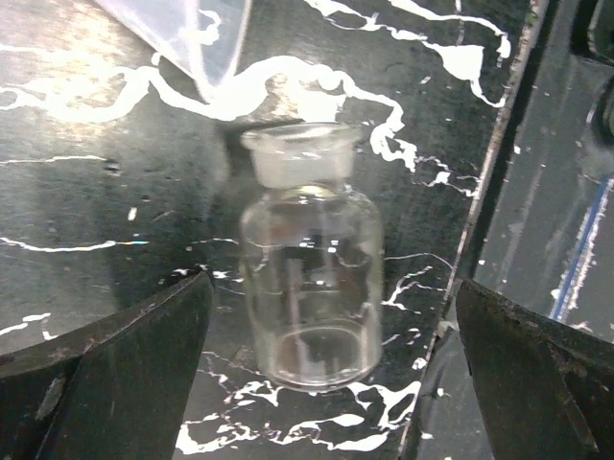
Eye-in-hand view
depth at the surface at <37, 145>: 126 millimetres
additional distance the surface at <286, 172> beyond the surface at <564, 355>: 64 millimetres
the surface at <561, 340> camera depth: 84 millimetres
